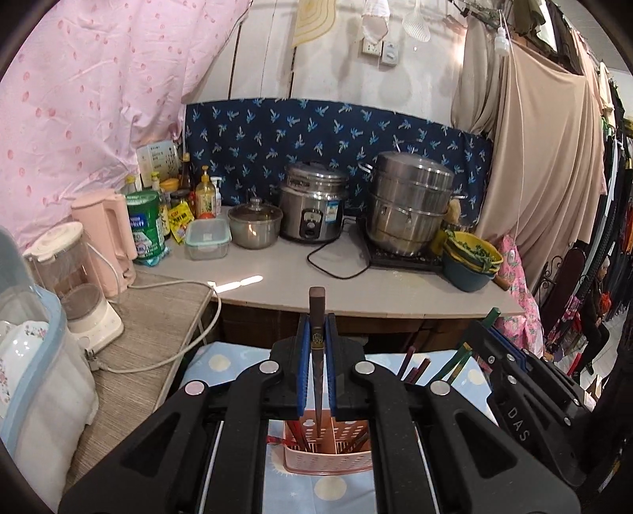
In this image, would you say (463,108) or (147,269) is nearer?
(147,269)

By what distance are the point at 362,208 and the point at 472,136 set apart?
0.68m

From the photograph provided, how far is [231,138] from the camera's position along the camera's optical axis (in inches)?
37.00

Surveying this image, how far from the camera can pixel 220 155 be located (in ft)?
3.23

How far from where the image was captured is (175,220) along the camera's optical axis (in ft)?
2.56

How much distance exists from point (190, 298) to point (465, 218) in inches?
44.77

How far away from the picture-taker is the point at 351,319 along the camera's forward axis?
2.439 feet

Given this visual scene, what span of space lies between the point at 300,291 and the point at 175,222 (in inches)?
21.38

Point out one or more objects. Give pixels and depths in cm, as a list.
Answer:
- brown chopstick (317, 316): 11.2 cm
- pink basket (328, 461): 22.4 cm

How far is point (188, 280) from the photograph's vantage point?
559mm

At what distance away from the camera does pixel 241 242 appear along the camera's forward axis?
0.79m

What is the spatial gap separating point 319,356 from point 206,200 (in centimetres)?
90.8

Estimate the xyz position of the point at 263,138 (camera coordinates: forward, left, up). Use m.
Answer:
(0.940, 0.230, 0.504)

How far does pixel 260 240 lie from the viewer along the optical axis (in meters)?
0.80

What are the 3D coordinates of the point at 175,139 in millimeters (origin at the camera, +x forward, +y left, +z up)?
(894, 658, 540)

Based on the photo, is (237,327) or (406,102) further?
(406,102)

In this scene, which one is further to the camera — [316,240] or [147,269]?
[316,240]

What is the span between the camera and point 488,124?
85.0 cm
